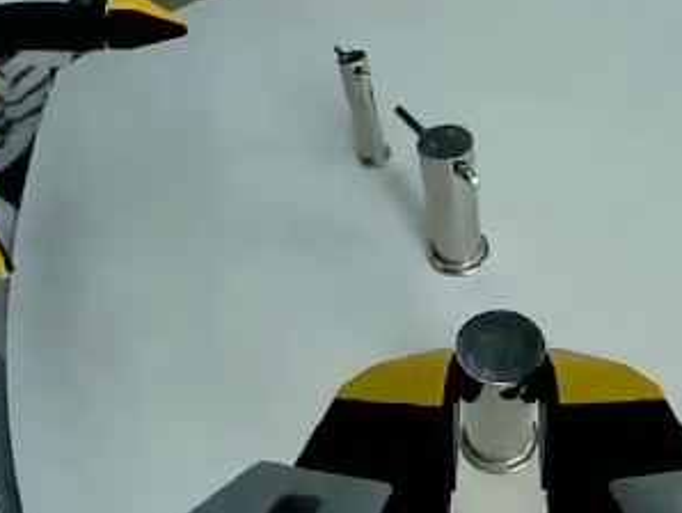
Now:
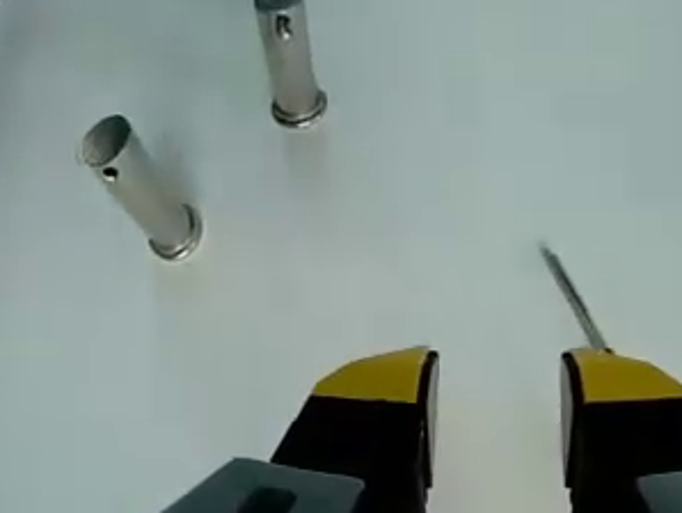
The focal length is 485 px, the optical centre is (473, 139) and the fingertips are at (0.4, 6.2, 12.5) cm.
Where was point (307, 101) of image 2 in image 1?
[472, 248]
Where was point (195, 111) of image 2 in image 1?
[325, 273]
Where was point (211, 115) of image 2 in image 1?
[350, 275]
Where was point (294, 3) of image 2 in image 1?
[467, 147]
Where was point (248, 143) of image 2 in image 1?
[414, 301]
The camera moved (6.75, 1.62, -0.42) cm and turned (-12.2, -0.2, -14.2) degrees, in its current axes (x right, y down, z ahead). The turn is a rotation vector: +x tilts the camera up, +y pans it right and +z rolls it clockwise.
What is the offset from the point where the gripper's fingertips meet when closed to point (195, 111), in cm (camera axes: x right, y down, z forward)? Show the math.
Match in image 1: (325, 273)
Lens distortion: too large to triangulate
Depth by eye ≈ 20.8 cm
Right of the camera ≈ -13.6 cm
Down from the camera ≈ -1.4 cm
From the fingertips = (right, down, depth) - fingertips = (-13.6, -1.4, 20.8) - (0.4, 6.2, 12.5) = (-14.0, -7.6, 8.3) cm
If I closed now, would that point be between the fingertips? no
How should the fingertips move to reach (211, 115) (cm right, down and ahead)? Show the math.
Match in image 1: (350, 275)
Lens distortion: too large to triangulate
Depth by eye ≈ 20.8 cm
Right of the camera ≈ -12.6 cm
Down from the camera ≈ -1.1 cm
From the fingertips = (right, down, depth) - fingertips = (-12.6, -1.1, 20.8) - (0.4, 6.2, 12.5) = (-13.0, -7.3, 8.3) cm
If I closed now, would that point be between the fingertips? no
